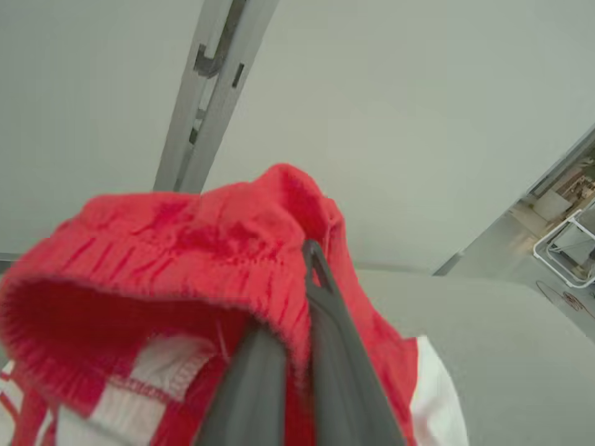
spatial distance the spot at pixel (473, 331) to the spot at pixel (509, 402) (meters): 0.099
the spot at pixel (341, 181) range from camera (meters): 0.655
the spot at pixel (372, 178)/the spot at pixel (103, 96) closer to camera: spot at pixel (103, 96)
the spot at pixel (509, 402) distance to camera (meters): 0.342
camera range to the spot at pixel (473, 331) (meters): 0.426
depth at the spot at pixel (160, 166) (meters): 0.493
